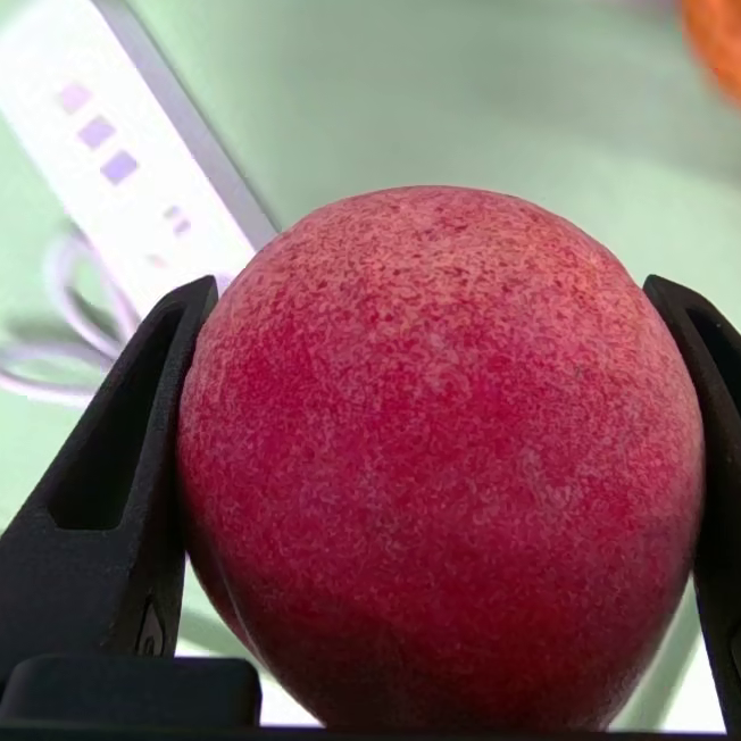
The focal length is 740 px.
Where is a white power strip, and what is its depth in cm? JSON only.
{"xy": [119, 142], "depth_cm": 24.7}
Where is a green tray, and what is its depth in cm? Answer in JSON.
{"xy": [382, 72], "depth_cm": 25.5}
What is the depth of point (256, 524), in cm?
7.9
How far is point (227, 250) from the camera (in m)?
0.245
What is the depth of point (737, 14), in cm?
15.9
